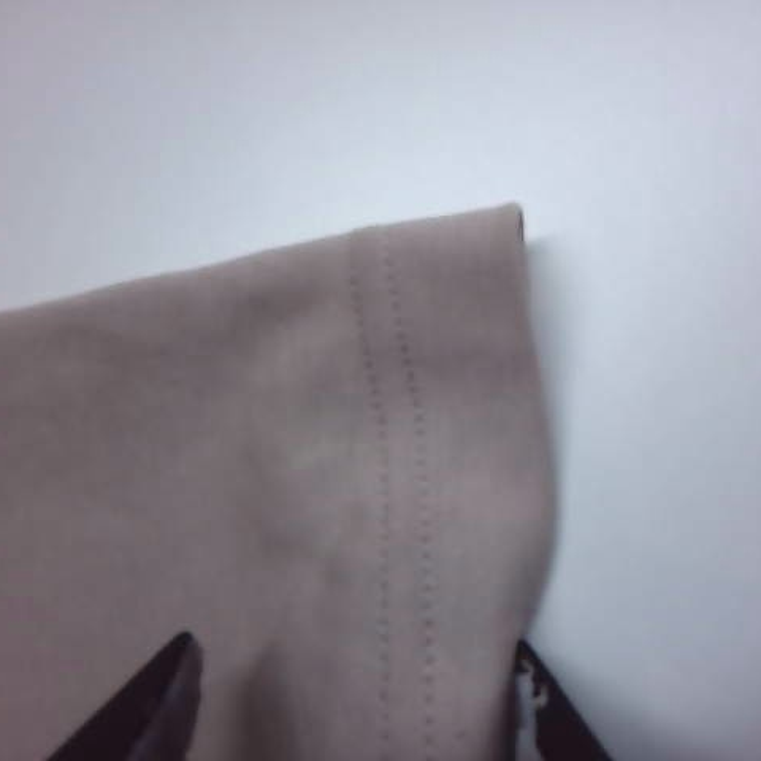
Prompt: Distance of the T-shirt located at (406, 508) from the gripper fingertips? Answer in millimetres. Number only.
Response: 21

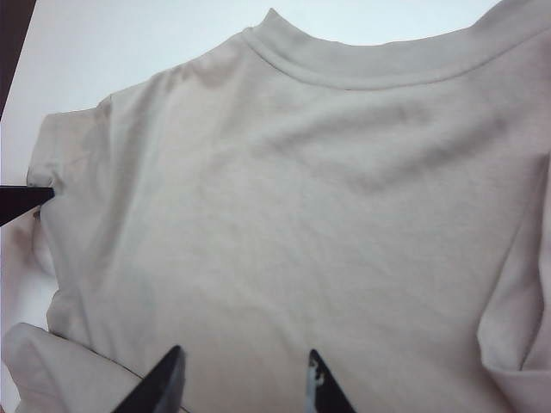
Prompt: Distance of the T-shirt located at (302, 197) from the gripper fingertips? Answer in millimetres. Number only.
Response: 151

